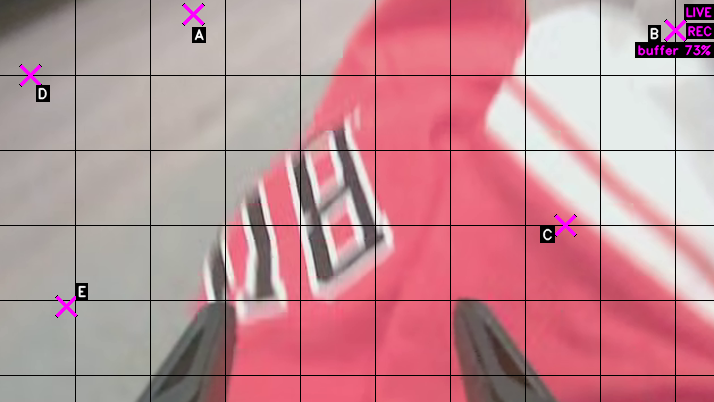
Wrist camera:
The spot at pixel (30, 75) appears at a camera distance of 133.8 cm.
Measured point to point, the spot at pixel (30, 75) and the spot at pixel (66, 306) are 137.3 cm apart.
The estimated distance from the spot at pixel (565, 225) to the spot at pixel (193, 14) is 155.6 cm.
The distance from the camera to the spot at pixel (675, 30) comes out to 118.1 cm.
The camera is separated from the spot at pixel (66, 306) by 19.1 cm.
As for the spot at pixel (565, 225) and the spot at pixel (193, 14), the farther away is the spot at pixel (193, 14).
